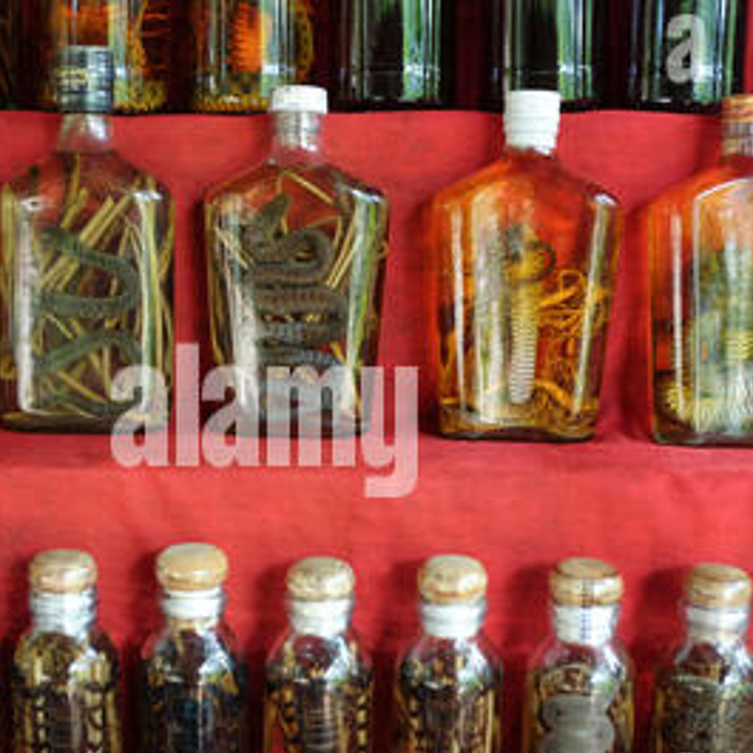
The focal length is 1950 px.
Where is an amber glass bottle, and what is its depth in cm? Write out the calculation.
Pixel: (740, 294)
Opposite edges: (731, 444), (751, 95)
Apparent size = sqrt((751 - 731)^2 + (444 - 95)^2) = 350 px
Real size ≈ 18.4 cm
Depth = focal length * real size / apparent size = 1950 * 18.4 / 350 = 102.5 cm
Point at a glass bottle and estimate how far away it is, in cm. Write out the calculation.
Pixel: (86, 277)
Opposite edges: (83, 430), (86, 49)
Apparent size = sqrt((86 - 83)^2 + (430 - 49)^2) = 381 px
Real size ≈ 20.2 cm
Depth = focal length * real size / apparent size = 1950 * 20.2 / 381 = 103.4 cm
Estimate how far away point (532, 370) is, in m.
1.034
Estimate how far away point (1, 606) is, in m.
1.030
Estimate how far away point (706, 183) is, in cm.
102.8
